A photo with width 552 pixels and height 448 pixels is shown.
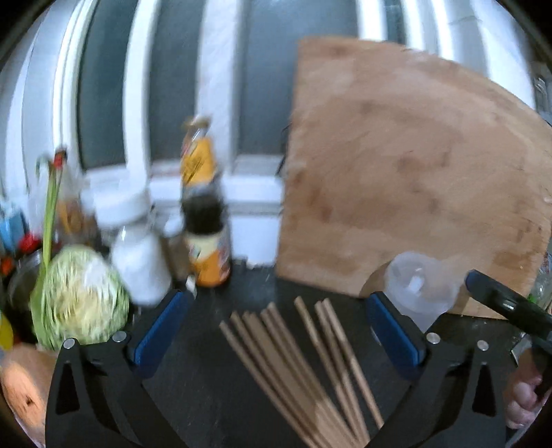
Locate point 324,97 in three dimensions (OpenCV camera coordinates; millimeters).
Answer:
(67, -177, 238)

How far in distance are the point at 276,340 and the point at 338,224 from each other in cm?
17.1

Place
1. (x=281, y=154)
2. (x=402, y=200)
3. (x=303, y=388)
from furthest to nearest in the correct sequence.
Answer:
(x=281, y=154) → (x=402, y=200) → (x=303, y=388)

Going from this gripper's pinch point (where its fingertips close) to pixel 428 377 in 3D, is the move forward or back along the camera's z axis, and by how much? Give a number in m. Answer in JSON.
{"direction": "back", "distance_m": 0.088}

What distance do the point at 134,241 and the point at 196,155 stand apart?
4.98 inches

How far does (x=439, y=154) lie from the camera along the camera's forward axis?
0.655 ft

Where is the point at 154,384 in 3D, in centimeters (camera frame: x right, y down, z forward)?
(-13.2, 17.0, 15.9)

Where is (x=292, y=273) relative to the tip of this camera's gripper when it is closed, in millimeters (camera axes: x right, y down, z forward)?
(29, 34, 197)

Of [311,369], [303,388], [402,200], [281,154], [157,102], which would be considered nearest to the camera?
[303,388]

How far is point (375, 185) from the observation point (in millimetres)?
247

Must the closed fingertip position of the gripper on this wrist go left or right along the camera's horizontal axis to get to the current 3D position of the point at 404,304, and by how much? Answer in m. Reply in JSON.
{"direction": "right", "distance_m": 0.134}

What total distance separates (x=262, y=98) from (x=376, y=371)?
448mm

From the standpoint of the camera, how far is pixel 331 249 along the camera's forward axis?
29.3cm

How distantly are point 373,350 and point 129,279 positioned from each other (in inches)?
12.67

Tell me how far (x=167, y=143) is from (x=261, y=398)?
0.381 meters

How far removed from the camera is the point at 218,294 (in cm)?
30.1

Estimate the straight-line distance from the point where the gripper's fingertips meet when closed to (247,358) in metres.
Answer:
0.138

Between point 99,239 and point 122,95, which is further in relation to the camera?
point 122,95

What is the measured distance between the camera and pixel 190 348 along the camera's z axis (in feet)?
0.699

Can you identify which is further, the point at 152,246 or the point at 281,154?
the point at 281,154

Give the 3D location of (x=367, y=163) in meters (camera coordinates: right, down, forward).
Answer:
(0.120, -0.085, 0.243)

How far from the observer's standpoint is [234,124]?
0.306m

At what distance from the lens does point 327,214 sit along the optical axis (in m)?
0.282

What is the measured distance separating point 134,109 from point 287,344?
41.1cm

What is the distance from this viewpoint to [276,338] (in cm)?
23.4

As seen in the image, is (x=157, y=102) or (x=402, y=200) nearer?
(x=402, y=200)

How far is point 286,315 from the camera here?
27.3 centimetres
